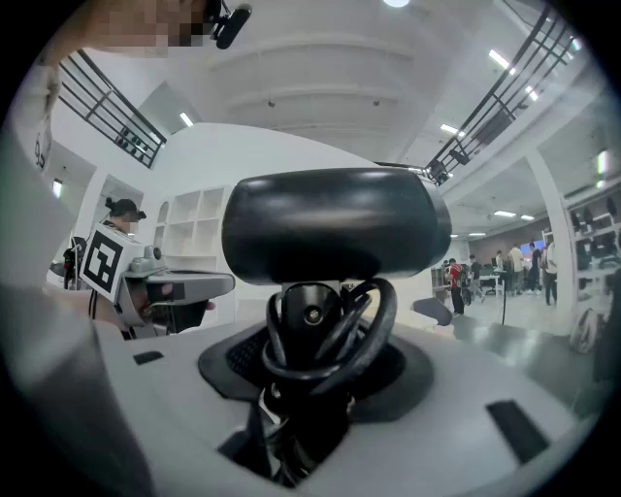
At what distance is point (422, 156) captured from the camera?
3.77m

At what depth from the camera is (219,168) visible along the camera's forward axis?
55.18 inches

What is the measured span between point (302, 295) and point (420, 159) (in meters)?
6.06

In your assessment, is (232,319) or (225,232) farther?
(232,319)

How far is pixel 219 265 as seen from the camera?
1005mm

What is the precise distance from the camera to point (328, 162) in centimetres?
134.9

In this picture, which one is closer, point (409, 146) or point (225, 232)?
point (225, 232)

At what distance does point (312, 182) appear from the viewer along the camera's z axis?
0.08 meters

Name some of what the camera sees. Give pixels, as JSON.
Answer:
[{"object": "black cord", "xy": [374, 325]}]

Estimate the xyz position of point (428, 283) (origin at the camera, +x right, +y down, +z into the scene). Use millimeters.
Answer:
(1126, 375, 1191)

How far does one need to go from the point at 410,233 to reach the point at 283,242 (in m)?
0.07

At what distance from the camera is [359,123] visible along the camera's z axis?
332.7cm

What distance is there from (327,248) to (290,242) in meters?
0.02

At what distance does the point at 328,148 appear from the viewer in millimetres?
1382

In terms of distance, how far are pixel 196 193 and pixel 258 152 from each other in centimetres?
78.2

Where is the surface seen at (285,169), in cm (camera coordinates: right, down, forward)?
(-26.9, -75.7, 135.1)

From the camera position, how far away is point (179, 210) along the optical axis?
110.5 cm

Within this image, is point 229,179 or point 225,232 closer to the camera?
point 225,232
